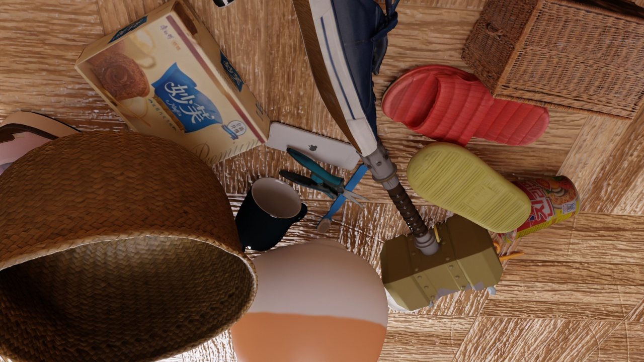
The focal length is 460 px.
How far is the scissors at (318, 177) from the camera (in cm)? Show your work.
Edges: (286, 171), (361, 206)
Real span across the line of sight ≈ 12.5 cm
Span in the image = √((361 - 286)² + (206 - 171)²) = 83 px
Distance from the camera = focal length × real span / span in the image = 460 × 12.5 / 83 = 69.3 cm
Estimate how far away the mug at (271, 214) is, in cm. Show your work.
Edges: (298, 195), (242, 251)
Real span across the line of sight ≈ 12.8 cm
Span in the image = √((298 - 242)² + (251 - 195)²) = 79 px
Distance from the camera = focal length × real span / span in the image = 460 × 12.8 / 79 = 74.5 cm
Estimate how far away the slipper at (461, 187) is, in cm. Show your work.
Edges: (412, 157), (529, 216)
Real span across the line of sight ≈ 18.9 cm
Span in the image = √((529 - 412)² + (216 - 157)²) = 131 px
Distance from the camera = focal length × real span / span in the image = 460 × 18.9 / 131 = 66.4 cm
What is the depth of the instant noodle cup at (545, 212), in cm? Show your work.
Edges: (498, 234), (579, 199)
Real span across the line of sight ≈ 14.0 cm
Span in the image = √((579 - 498)² + (234 - 199)²) = 88 px
Distance from the camera = focal length × real span / span in the image = 460 × 14.0 / 88 = 73.2 cm
